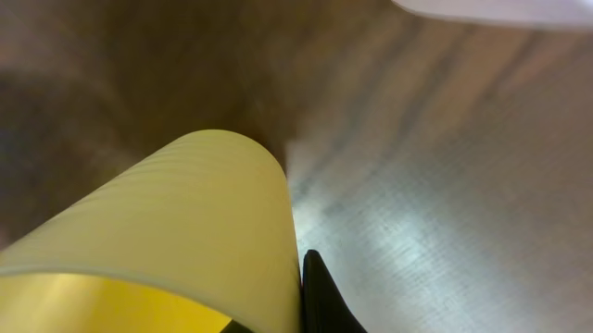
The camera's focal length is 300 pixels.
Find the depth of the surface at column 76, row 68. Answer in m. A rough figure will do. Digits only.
0.12
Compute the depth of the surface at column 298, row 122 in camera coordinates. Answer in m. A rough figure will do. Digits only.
0.13
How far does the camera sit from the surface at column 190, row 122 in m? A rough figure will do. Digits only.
0.13
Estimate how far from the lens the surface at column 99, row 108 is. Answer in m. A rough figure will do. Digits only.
0.12
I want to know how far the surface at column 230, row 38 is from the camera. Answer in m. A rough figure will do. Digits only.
0.11
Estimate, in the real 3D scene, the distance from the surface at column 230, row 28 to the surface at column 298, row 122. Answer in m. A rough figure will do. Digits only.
0.04
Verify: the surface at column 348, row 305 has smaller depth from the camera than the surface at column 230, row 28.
No
